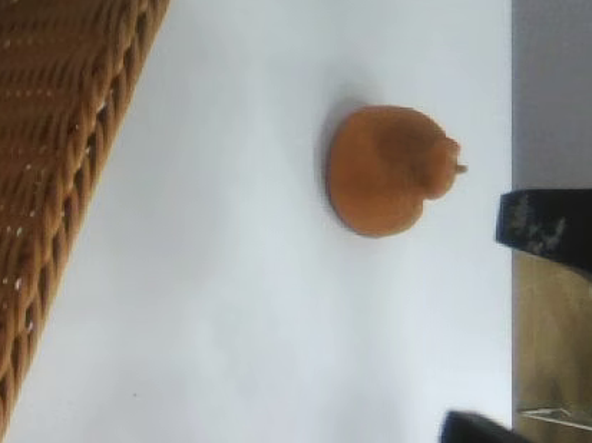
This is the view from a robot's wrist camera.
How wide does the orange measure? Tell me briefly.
In reality, the orange is 3.3 inches wide.
